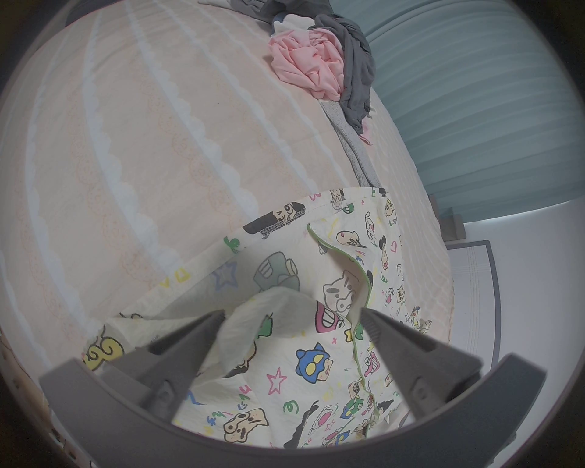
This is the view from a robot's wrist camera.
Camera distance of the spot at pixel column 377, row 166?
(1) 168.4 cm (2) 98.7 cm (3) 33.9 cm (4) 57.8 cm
3
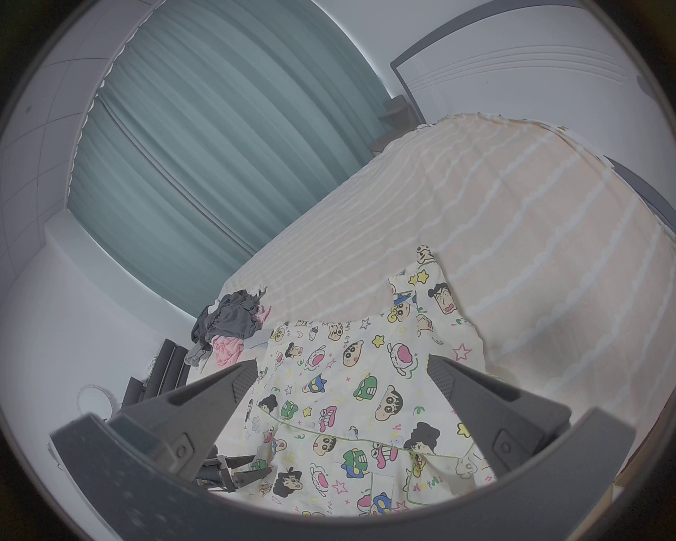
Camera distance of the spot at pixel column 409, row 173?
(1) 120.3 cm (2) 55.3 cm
2
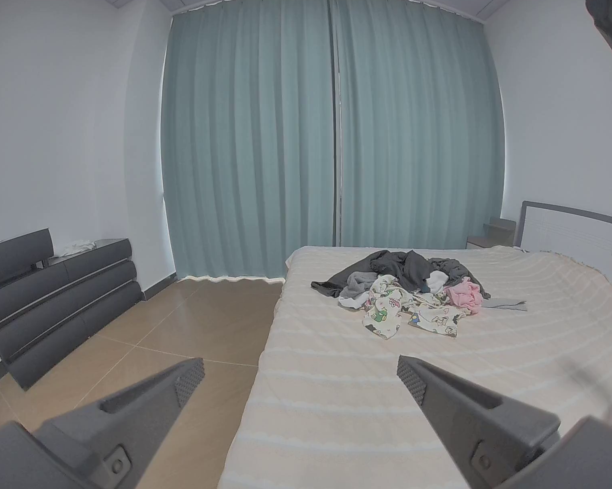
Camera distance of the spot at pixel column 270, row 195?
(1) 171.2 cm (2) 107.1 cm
1
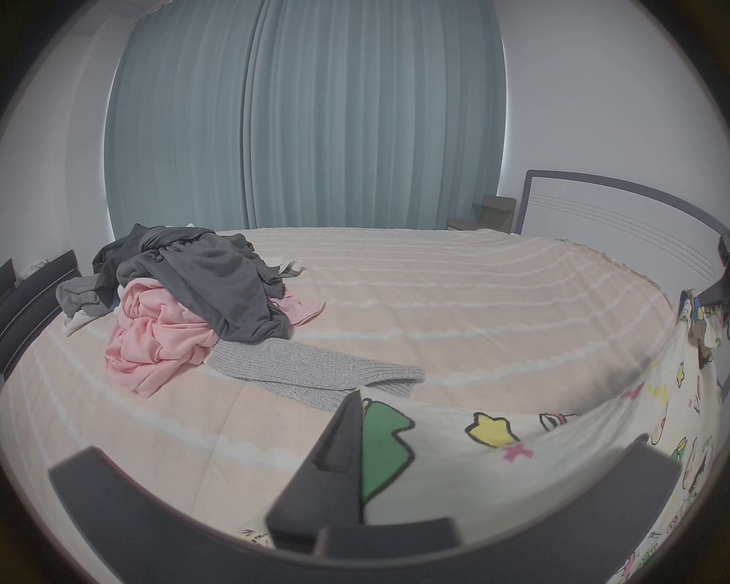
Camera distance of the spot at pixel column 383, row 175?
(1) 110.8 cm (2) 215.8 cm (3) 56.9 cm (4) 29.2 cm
1
